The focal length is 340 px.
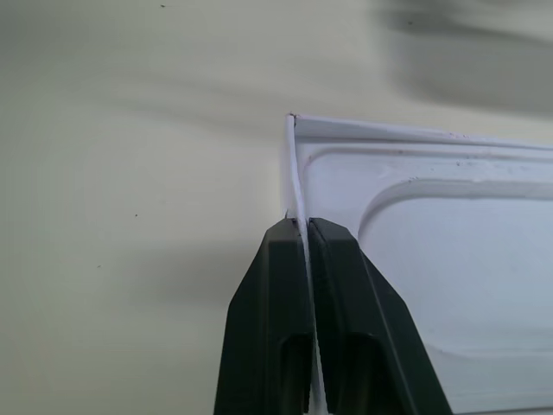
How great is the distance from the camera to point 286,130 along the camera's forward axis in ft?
0.354

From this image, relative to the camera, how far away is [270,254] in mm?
73

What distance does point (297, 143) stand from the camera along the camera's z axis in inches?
4.40

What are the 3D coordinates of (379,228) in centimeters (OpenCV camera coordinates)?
(3.5, 0.7, 11.0)

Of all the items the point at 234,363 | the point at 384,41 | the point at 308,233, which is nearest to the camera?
the point at 234,363

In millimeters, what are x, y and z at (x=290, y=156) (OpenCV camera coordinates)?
(6, -15, 103)

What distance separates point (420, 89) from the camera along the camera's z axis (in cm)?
14.8

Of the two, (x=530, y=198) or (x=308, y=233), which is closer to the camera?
(x=308, y=233)

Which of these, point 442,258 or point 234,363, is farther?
point 442,258

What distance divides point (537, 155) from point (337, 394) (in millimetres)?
122

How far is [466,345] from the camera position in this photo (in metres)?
0.095

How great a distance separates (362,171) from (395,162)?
0.013m

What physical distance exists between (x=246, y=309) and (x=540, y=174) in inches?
4.96

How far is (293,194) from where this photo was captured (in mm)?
93

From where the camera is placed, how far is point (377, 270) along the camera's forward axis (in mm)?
71

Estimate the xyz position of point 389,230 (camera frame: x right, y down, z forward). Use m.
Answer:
(0.038, 0.007, 0.110)

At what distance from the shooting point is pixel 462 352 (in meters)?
0.093

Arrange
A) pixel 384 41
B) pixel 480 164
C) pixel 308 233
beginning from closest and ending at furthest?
pixel 308 233 → pixel 480 164 → pixel 384 41

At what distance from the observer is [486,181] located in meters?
0.121

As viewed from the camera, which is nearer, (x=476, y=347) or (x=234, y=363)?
(x=234, y=363)

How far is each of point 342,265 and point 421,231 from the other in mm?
56

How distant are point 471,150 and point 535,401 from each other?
0.081 m
